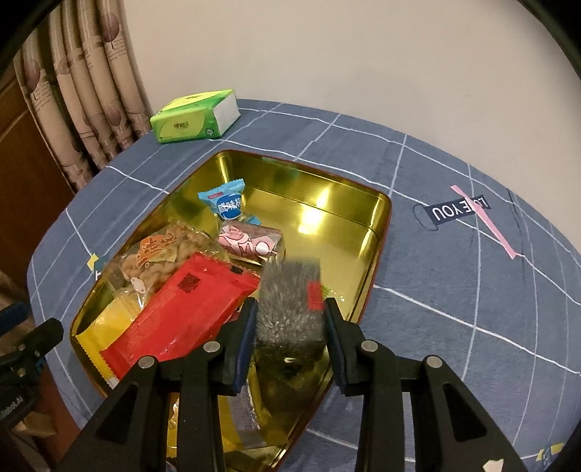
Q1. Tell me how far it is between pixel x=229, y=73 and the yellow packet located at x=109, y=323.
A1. ~52.6 cm

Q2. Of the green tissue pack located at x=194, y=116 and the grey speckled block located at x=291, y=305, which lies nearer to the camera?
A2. Pretty sure it's the grey speckled block.

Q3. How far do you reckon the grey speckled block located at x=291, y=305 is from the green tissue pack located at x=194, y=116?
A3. Somewhere around 32.5 cm.

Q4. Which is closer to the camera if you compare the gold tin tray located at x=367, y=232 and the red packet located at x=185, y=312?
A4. The red packet sits closer.

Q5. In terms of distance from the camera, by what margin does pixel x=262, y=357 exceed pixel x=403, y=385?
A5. I'd say 3.9 cm.

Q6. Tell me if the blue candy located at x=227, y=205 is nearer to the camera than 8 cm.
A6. No

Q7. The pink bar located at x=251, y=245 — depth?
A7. 16.1 cm from the camera.

